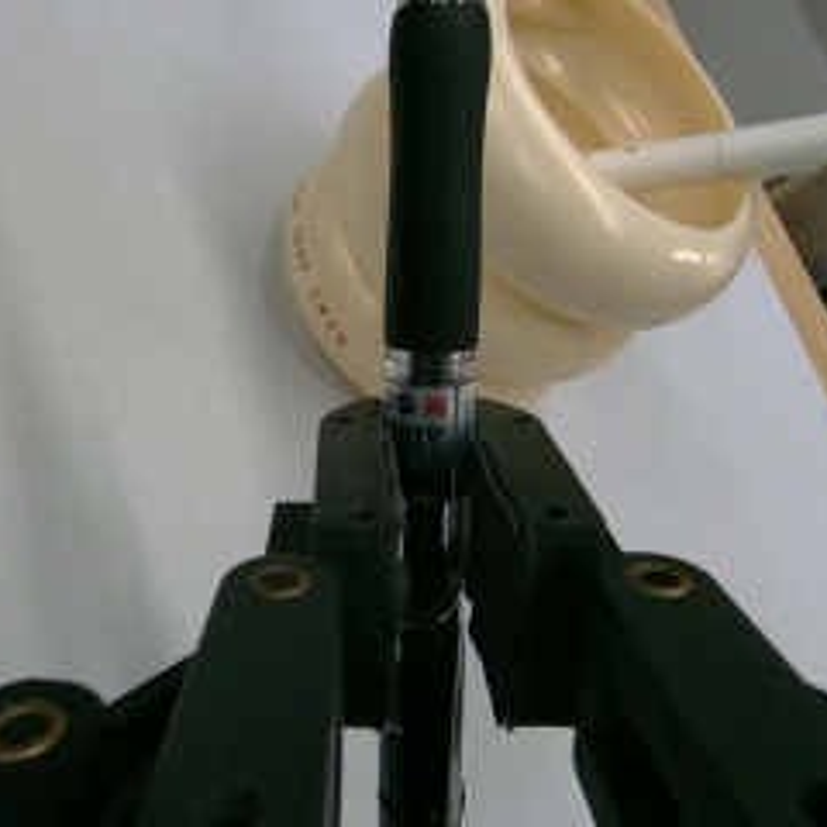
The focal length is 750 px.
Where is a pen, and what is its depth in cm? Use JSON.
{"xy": [429, 277], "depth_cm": 8.7}
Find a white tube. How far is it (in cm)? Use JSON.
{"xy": [801, 146], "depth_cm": 17.3}
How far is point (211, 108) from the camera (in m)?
0.24
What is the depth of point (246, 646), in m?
0.06
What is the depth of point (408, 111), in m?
0.08
